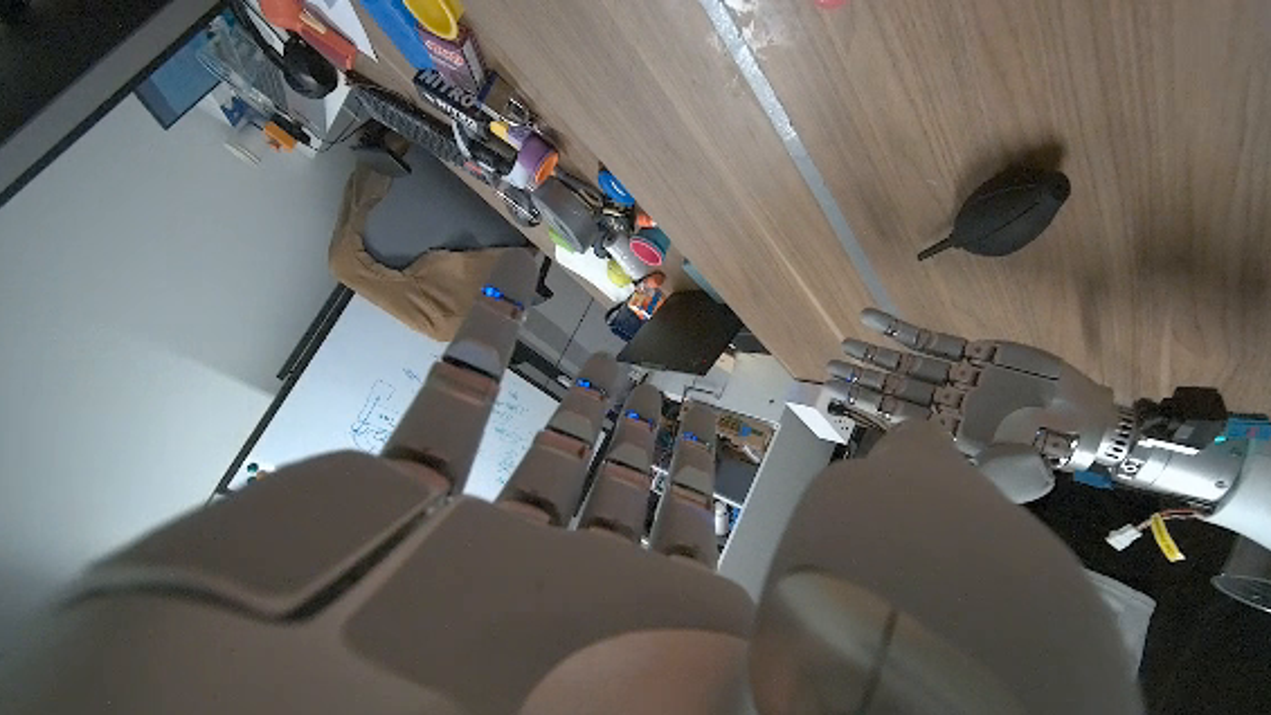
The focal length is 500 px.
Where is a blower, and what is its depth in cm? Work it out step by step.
Position in the image: (999, 212)
Opposite edges: (969, 195), (1022, 248)
Span in pixels = sqrt((1022 - 969)^2 + (248 - 195)^2) = 75 px
True span ≈ 5.2 cm
Distance = focal length * true span / span in pixels = 500 * 5.2 / 75 = 34.7 cm
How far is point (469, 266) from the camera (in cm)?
174.6
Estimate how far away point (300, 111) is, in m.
1.331
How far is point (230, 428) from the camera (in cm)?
172.8
